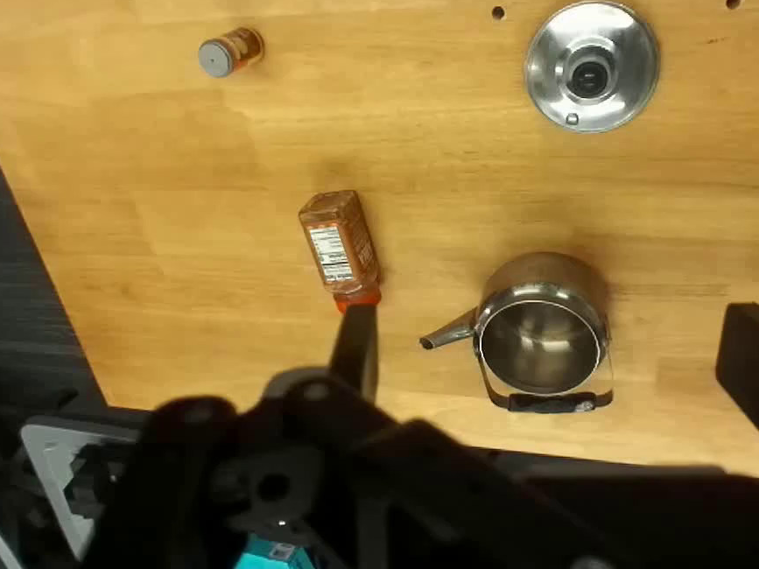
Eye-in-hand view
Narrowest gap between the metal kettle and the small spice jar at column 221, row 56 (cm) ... 25.7
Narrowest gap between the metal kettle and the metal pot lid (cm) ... 10.8
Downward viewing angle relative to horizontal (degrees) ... 52
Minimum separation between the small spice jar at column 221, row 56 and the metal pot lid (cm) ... 21.2
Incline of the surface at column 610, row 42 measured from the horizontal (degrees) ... 13
